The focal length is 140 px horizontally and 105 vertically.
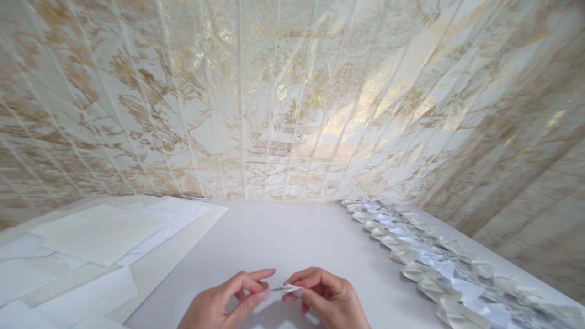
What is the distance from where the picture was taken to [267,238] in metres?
0.364

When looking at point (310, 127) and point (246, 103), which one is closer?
point (246, 103)

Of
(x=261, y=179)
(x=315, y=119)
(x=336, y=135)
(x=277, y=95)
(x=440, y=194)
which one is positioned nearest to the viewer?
(x=277, y=95)

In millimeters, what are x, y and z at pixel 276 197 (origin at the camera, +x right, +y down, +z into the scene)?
(-58, 152, 531)

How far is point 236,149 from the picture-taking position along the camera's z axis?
15.25 inches

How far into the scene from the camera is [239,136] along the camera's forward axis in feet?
1.202

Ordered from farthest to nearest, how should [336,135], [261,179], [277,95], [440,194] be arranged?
[440,194]
[261,179]
[336,135]
[277,95]

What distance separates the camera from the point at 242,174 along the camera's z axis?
17.27 inches

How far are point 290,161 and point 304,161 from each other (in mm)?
42

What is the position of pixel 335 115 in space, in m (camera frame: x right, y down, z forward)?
(0.105, -0.168, 0.353)

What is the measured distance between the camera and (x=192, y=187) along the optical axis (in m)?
0.458

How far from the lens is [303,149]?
402 millimetres

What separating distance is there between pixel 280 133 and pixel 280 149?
0.058m

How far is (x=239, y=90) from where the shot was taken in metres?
0.308

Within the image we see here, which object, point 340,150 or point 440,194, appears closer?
point 340,150

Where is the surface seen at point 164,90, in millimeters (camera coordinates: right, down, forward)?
(-265, -211, 299)

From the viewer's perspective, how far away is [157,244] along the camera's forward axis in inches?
12.04

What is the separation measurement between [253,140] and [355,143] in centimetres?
29.1

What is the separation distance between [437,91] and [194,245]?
774mm

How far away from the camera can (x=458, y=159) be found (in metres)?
0.549

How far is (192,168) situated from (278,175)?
24.6cm

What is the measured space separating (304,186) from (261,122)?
0.308 meters

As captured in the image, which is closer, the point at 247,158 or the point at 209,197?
the point at 247,158
